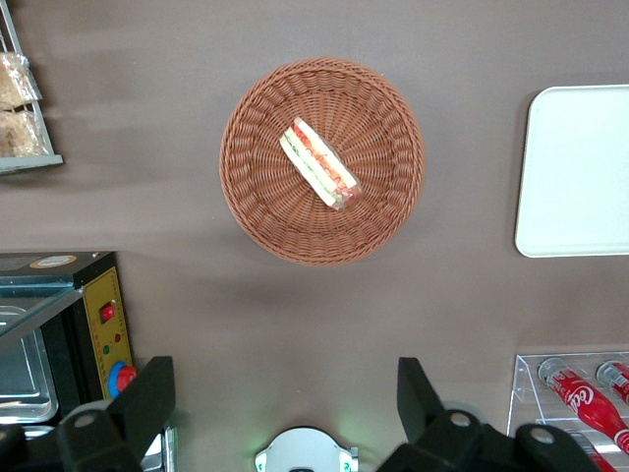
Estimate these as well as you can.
what side of the sandwich is the gripper on, horizontally speaking, in this image?
(a) left (b) right
Answer: (a)
Alignment check: must the round reddish-brown wicker basket seen at 251,211 move left or right in the picture to be in line with the fixed gripper?
(a) right (b) left
Answer: (a)
Would moving the gripper ahead by 6 in carry its fingertips past the sandwich?
(a) No (b) Yes
Answer: (a)
